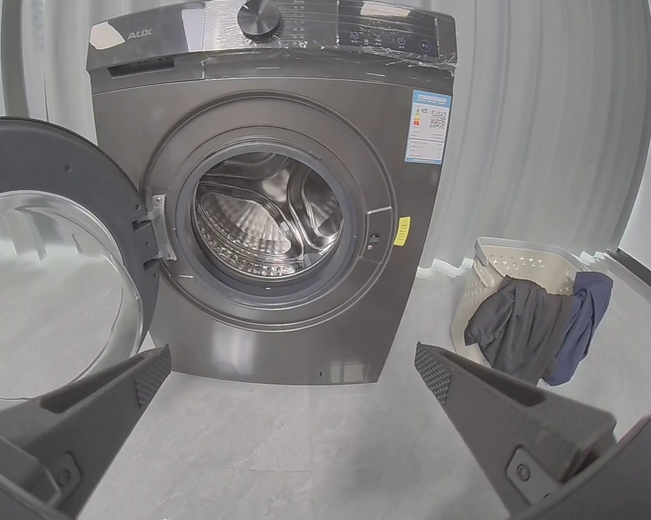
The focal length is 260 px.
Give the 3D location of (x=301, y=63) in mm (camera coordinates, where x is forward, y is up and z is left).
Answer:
(292, 265, 25)

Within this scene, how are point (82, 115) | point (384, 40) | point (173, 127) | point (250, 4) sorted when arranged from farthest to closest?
1. point (82, 115)
2. point (173, 127)
3. point (384, 40)
4. point (250, 4)

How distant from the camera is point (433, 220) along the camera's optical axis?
1106 mm

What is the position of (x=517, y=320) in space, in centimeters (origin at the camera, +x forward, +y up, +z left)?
(55.8, -15.5, -45.9)

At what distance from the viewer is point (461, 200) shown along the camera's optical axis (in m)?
1.104

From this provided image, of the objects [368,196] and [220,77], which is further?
[368,196]

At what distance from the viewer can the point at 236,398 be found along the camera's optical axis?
63.6 cm

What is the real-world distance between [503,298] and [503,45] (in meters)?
0.958

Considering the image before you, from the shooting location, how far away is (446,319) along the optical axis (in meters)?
0.976

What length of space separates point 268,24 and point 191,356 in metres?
0.714

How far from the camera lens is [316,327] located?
557 millimetres

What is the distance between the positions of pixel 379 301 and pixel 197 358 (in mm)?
463

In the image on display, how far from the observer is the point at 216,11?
23.7 cm

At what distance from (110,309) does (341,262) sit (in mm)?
920

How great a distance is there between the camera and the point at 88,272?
94.5 centimetres

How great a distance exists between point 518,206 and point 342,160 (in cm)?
125.4

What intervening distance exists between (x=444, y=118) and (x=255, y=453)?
2.514 ft

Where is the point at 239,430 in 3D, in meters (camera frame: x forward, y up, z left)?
(0.564, -0.425, 0.194)

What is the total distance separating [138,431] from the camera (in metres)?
0.492

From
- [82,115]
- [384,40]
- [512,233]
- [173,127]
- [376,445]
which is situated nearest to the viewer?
[384,40]

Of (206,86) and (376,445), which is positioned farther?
(376,445)

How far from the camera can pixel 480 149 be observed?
3.166 ft

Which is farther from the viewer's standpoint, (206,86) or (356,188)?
(356,188)
